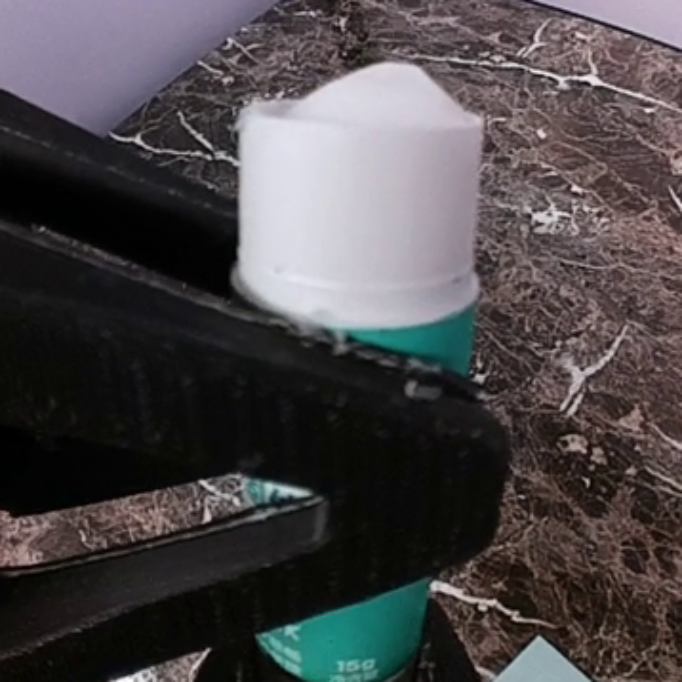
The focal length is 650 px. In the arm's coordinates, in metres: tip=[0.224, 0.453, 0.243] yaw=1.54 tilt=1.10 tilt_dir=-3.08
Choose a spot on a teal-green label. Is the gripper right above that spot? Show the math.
Teal-green label: at (357, 646)
Where the gripper would land: (334, 628)
Offset right in the image ≈ 0.007 m
Offset up in the image ≈ -0.006 m
Image right, in the arm's axes = (cos(yaw), sin(yaw)) = (cos(1.54), sin(1.54)) = (0.031, 1.000)
Image up, in the arm's axes = (-sin(yaw), cos(yaw)) = (-1.000, 0.031)
Move = offset right × image right + offset up × image up = 0.007 × (0.031, 1.000) + (-0.006) × (-1.000, 0.031) = (0.006, 0.007) m
New position = tip + move = (0.224, 0.453) + (0.006, 0.007) = (0.230, 0.460) m
Distance to move = √(0.006² + 0.007²) = 0.009 m
Lined up (within 0.02 m)? 0.009 < 0.02, so yes
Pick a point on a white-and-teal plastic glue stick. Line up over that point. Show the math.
White-and-teal plastic glue stick: at (357, 170)
Where the gripper would land: (334, 628)
Offset right in the image ≈ 0.015 m
Offset up in the image ≈ 0.022 m
Image right, in the arm's axes = (cos(yaw), sin(yaw)) = (cos(1.54), sin(1.54)) = (0.031, 1.000)
Image up, in the arm's axes = (-sin(yaw), cos(yaw)) = (-1.000, 0.031)
Move = offset right × image right + offset up × image up = 0.015 × (0.031, 1.000) + 0.022 × (-1.000, 0.031) = (-0.022, 0.016) m
New position = tip + move = (0.224, 0.453) + (-0.022, 0.016) = (0.202, 0.469) m
Distance to move = √((-0.022)² + 0.016²) = 0.027 m
Lined up to begin with (within 0.02 m)? 0.027 ≥ 0.02, so no
